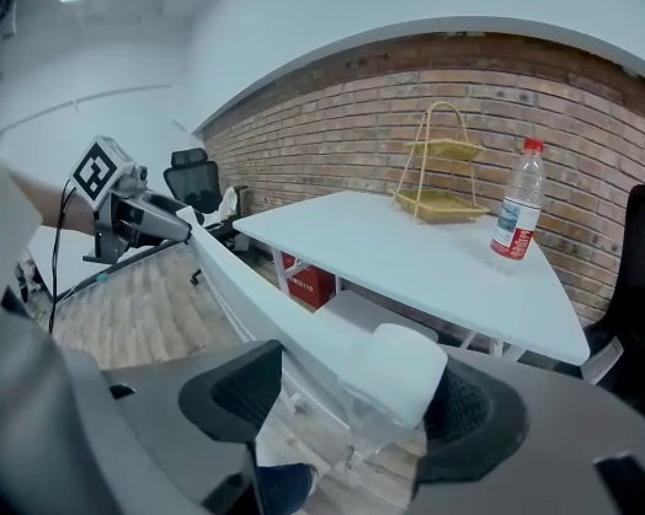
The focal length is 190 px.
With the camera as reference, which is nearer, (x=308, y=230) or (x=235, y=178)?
(x=308, y=230)

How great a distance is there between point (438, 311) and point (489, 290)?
0.099 metres

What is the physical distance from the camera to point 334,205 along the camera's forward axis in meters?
0.654

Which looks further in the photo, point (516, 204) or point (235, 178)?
point (235, 178)

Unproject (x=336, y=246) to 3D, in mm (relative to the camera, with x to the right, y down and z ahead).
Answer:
(28, -22, 366)

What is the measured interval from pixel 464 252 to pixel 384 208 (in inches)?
13.31

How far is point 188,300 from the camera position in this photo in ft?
4.506

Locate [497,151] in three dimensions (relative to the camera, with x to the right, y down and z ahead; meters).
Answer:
(0.585, -0.364, 0.420)

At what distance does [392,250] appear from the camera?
33.9 centimetres

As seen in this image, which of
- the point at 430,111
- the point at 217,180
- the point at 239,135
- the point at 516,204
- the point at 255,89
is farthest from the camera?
the point at 217,180

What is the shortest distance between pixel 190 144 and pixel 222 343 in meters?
2.513

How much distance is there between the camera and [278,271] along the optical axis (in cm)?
69.9

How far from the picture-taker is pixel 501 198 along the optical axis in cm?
47.1

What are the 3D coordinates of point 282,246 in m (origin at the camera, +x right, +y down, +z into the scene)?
(-0.084, -0.023, 0.392)

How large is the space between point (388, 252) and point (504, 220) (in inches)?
8.16

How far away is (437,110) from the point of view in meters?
0.497

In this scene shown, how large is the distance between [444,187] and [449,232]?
333 mm

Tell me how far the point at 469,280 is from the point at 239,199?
1792 mm

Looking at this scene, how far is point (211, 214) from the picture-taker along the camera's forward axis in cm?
163.0

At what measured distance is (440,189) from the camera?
2.027 ft

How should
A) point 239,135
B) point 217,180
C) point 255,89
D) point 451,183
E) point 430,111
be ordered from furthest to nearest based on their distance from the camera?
point 217,180 > point 239,135 > point 255,89 > point 451,183 > point 430,111

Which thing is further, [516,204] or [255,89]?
[255,89]

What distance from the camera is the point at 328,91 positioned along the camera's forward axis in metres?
0.753
